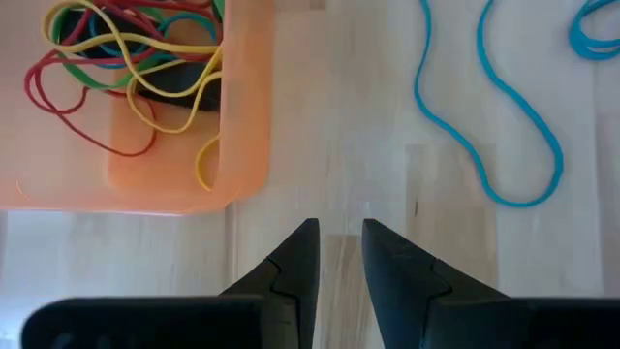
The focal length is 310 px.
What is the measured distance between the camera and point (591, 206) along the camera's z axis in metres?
0.146

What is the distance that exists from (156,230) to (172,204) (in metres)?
0.020

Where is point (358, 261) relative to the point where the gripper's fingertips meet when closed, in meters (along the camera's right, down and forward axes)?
(0.014, 0.025, 0.056)

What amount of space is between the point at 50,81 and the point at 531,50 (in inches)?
11.24

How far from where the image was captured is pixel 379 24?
0.173m

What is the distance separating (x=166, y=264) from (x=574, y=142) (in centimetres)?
22.8

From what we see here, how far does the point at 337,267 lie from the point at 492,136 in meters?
0.104

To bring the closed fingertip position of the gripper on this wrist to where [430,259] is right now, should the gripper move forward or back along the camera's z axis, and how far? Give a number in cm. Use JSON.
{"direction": "back", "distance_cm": 3.5}

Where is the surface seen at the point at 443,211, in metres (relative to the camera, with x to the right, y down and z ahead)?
(0.066, 0.018, 0.159)

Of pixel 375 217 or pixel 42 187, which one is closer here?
pixel 375 217

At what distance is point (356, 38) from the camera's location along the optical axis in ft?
0.575

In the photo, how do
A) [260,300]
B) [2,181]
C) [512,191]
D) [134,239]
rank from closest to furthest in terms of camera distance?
1. [260,300]
2. [512,191]
3. [134,239]
4. [2,181]

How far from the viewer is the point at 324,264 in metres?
0.169

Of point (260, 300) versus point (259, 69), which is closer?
point (260, 300)

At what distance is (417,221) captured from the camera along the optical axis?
16.1 cm

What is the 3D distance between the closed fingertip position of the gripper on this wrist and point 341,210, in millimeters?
60

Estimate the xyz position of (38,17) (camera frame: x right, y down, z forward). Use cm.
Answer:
(-19.7, -11.4, 22.3)

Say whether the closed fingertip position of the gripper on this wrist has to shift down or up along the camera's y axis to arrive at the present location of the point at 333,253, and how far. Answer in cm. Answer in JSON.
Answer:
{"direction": "down", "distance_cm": 2.2}

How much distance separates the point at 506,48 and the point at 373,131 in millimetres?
78

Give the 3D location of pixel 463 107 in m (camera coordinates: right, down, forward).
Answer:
(0.078, -0.036, 0.161)

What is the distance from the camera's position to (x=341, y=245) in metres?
0.168

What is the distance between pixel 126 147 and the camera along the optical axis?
0.198 m

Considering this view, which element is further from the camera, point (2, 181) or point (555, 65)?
point (2, 181)

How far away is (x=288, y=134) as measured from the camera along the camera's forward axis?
7.05 inches

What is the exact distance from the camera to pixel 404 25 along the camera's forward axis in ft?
0.558

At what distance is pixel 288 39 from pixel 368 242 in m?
0.139

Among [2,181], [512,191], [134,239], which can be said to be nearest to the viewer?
[512,191]
